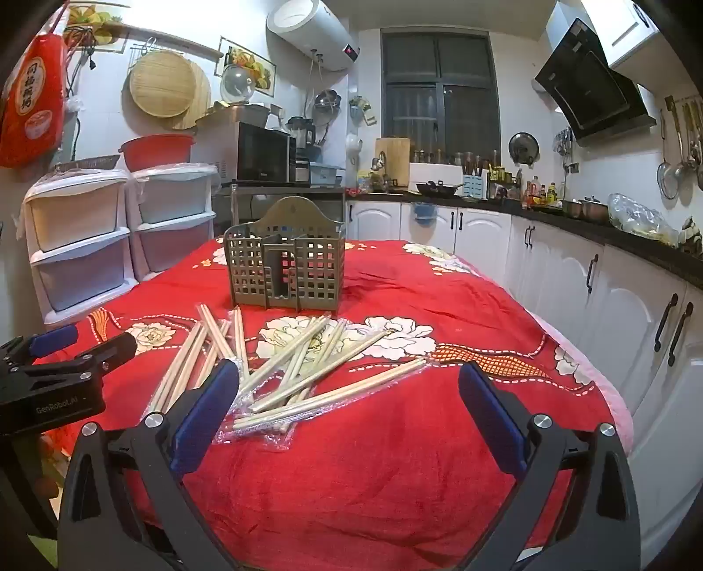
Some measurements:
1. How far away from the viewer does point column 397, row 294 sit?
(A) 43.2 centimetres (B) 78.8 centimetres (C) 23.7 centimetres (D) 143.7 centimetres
A
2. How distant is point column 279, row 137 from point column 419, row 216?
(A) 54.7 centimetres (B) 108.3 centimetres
B
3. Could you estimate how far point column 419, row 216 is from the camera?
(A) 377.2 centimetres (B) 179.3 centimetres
B
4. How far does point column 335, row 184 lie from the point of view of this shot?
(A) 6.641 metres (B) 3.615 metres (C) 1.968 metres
C
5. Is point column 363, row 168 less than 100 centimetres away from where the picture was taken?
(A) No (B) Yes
A
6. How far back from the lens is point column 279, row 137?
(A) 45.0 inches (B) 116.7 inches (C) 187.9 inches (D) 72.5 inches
A
